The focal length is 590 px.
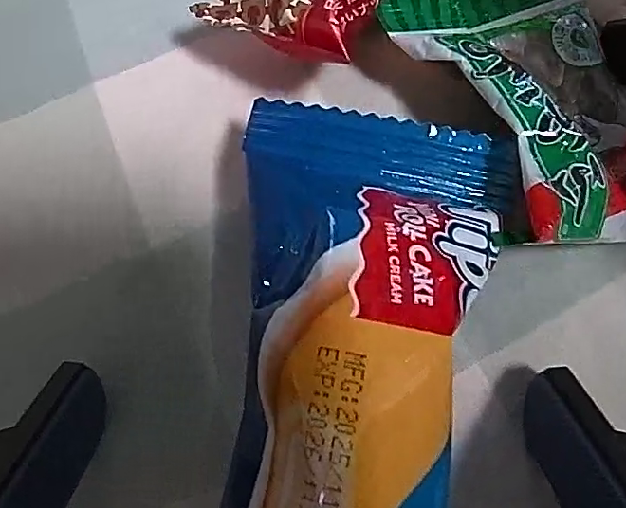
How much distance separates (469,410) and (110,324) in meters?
0.093

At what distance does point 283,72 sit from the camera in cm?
17.2

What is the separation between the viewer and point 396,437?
0.100 m

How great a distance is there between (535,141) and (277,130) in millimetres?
62

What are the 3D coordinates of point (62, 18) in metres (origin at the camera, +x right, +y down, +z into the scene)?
(-0.088, -0.082, 0.180)

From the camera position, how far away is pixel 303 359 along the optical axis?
0.106 meters

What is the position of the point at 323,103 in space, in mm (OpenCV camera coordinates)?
(3, -44, 168)

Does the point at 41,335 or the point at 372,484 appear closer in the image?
the point at 372,484

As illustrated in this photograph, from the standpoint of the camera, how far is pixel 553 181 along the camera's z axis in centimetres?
13.2

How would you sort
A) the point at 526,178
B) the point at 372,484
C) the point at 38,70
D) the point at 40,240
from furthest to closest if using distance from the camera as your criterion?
the point at 38,70
the point at 40,240
the point at 526,178
the point at 372,484

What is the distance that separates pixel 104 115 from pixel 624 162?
152 millimetres

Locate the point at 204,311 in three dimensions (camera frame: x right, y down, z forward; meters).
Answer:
(-0.027, 0.015, 0.146)

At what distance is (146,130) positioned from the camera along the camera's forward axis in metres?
0.164

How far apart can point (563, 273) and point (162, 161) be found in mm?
117

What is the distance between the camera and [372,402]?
0.101 m

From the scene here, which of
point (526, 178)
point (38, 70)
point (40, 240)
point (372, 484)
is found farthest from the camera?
point (38, 70)

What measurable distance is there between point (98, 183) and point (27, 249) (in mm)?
28

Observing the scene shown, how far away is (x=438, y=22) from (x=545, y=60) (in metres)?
0.032

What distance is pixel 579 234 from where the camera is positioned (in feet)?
0.444

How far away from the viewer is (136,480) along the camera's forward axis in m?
0.131

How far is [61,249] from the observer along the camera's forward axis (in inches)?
5.94

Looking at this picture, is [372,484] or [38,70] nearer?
[372,484]

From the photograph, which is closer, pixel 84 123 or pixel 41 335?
pixel 41 335
